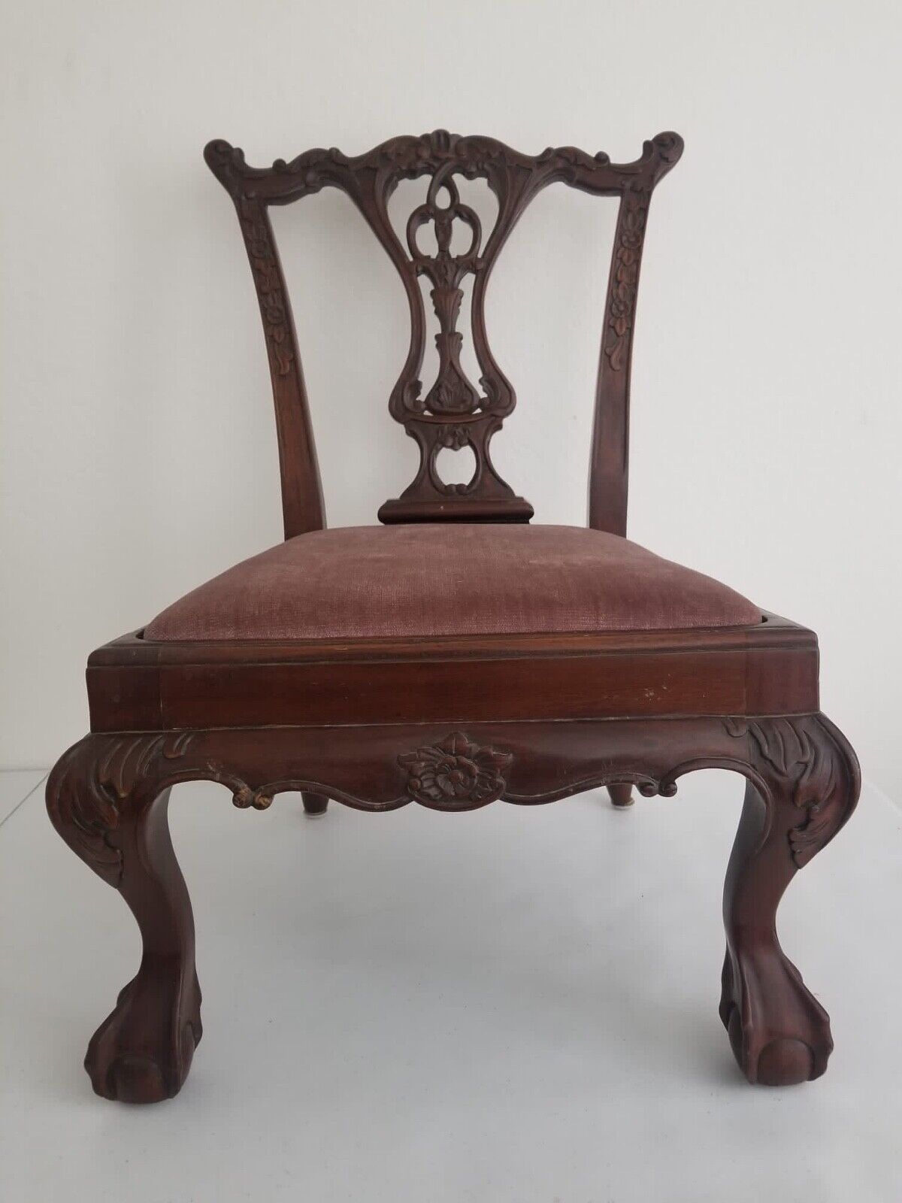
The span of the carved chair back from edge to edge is 12.4 inches.
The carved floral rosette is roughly 2.0 inches across.
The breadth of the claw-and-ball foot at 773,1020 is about 2.0 inches.
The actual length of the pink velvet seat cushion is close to 12.4 inches.
